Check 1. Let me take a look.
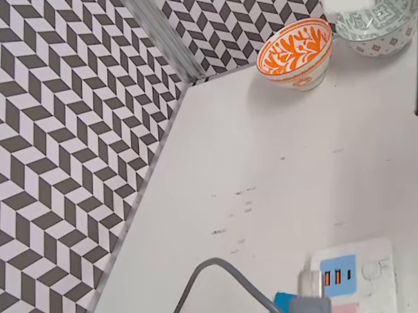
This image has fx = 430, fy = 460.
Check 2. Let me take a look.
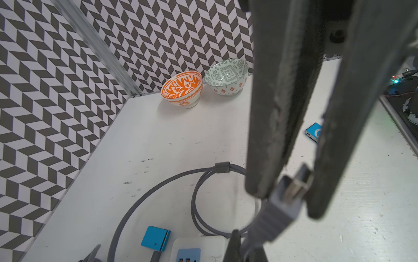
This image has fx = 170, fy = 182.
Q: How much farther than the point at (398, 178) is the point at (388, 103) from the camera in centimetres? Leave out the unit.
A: 6.7
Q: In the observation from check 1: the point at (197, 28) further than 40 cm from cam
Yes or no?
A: yes
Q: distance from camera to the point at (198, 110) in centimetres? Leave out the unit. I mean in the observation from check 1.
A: 70.0
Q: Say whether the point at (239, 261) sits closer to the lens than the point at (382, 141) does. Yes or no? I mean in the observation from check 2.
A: yes
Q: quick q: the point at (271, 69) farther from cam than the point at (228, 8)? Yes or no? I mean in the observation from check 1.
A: no
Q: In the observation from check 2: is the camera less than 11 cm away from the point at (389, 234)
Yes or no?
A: no
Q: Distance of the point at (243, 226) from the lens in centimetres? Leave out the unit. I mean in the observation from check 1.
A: 50.5
